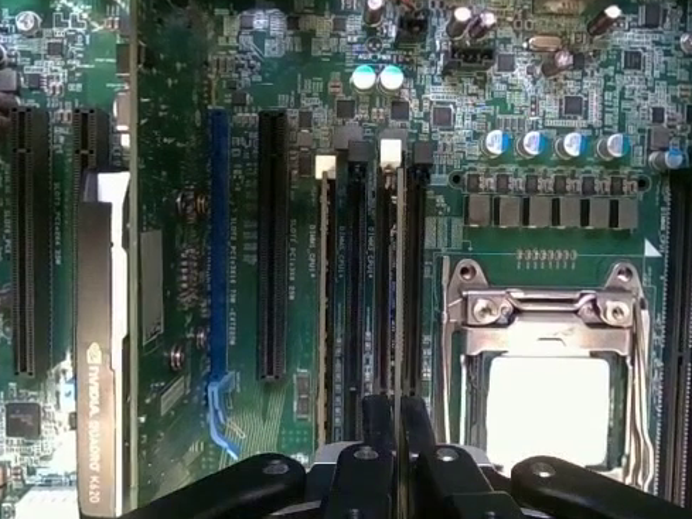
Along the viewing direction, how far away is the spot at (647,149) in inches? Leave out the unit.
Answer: 8
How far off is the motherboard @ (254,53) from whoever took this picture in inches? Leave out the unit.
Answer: 7
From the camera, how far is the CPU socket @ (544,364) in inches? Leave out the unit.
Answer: 8
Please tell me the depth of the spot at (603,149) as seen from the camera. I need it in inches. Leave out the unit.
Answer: 7
